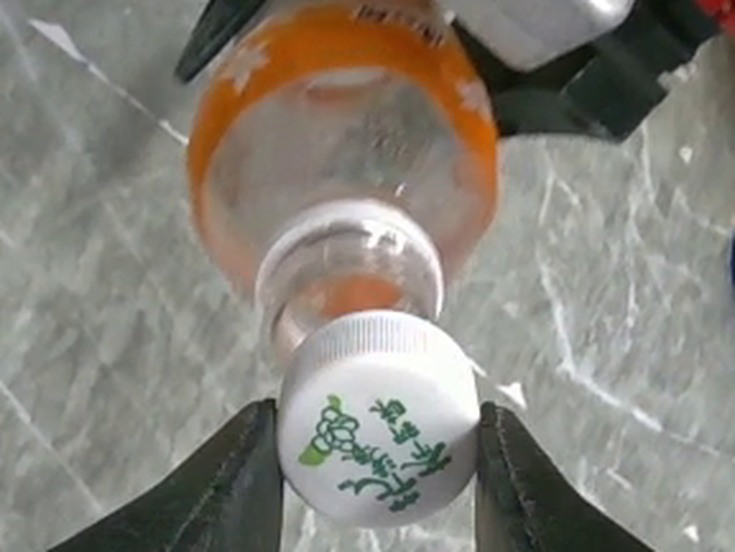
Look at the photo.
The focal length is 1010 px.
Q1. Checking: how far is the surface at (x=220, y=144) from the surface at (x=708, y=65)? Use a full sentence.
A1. The vector from the surface at (x=220, y=144) to the surface at (x=708, y=65) has a length of 469 mm.

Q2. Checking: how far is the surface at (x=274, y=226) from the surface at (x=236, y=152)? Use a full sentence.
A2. The vector from the surface at (x=274, y=226) to the surface at (x=236, y=152) has a length of 20 mm.

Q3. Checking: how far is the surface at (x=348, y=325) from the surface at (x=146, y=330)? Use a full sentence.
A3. The vector from the surface at (x=348, y=325) to the surface at (x=146, y=330) has a length of 322 mm.

